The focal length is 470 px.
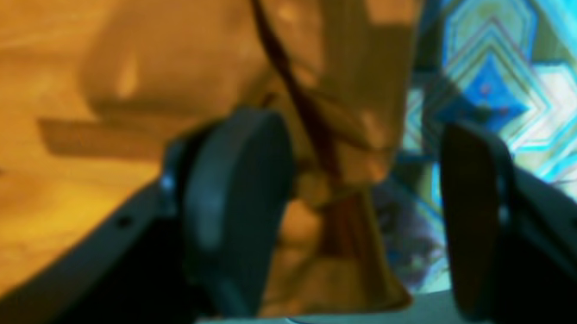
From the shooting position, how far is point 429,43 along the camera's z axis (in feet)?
0.556

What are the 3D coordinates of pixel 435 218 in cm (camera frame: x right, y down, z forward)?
(6.5, 2.5, 20.0)

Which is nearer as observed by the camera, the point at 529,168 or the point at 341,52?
the point at 341,52

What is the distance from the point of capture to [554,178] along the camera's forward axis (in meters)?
0.197

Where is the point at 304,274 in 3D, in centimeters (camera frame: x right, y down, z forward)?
(0.6, 4.1, 17.2)

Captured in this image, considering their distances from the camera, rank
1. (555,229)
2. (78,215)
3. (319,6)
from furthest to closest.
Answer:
(78,215) > (319,6) > (555,229)

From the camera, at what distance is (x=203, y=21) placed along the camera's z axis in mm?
135

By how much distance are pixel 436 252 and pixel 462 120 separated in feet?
0.209

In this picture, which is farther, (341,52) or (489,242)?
(341,52)

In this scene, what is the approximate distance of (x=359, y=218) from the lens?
6.41 inches

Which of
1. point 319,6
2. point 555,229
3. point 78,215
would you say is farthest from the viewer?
point 78,215

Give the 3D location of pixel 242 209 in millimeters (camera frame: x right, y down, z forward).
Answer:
(-8, 9, 91)

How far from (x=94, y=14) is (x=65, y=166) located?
45 mm

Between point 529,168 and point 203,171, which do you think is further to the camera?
point 529,168

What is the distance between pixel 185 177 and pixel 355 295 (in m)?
0.107

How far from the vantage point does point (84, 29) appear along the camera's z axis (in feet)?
0.469

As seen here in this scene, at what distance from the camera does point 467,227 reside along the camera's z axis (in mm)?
95

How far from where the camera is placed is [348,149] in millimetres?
148

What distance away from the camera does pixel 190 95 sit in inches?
5.34

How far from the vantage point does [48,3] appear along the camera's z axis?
149mm

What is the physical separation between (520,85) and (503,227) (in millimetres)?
119

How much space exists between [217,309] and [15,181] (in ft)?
0.367

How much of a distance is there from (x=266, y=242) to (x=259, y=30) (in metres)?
0.060
